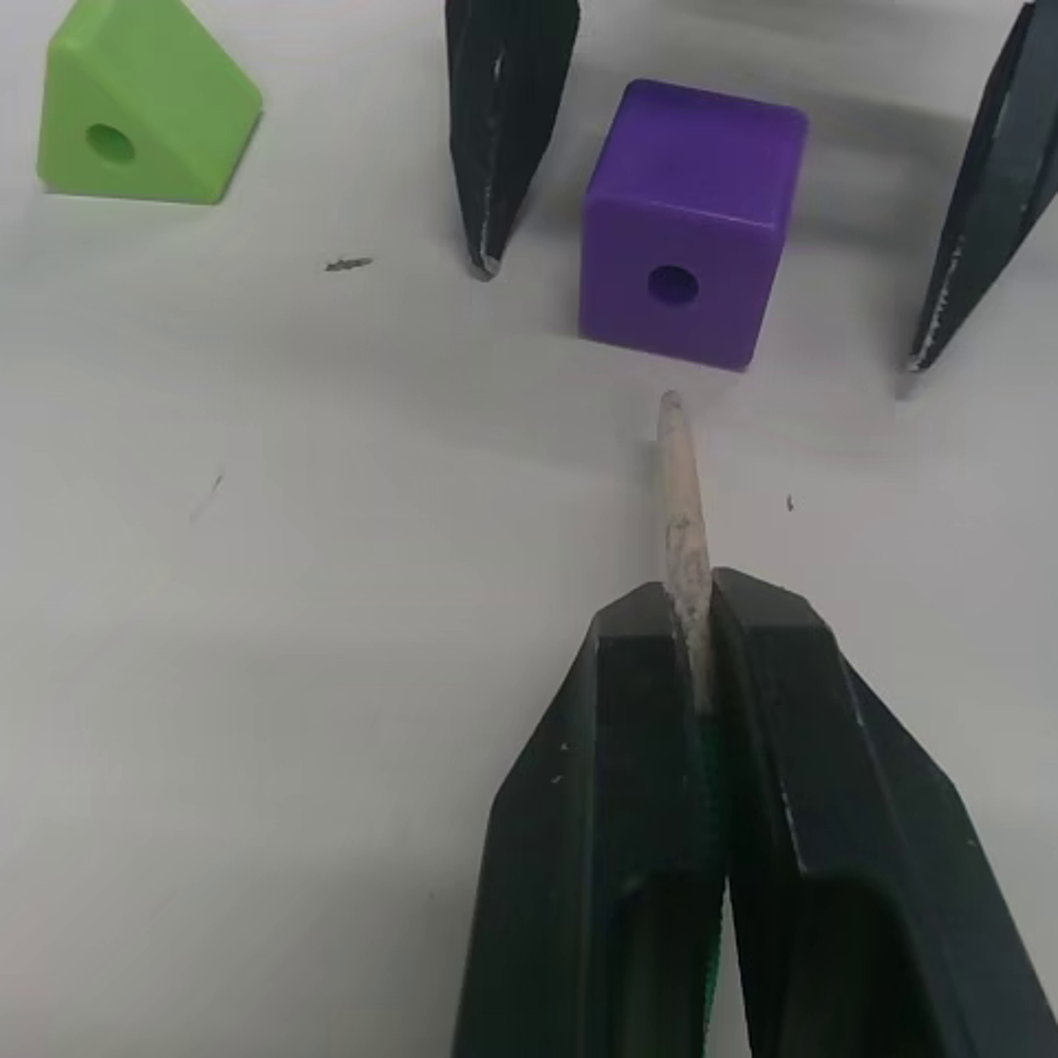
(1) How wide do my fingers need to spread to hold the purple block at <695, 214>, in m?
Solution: Approximately 0.027 metres.
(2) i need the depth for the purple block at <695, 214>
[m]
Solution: Approximately 0.113 metres.
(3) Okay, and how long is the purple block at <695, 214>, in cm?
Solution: Approximately 3.8 centimetres.
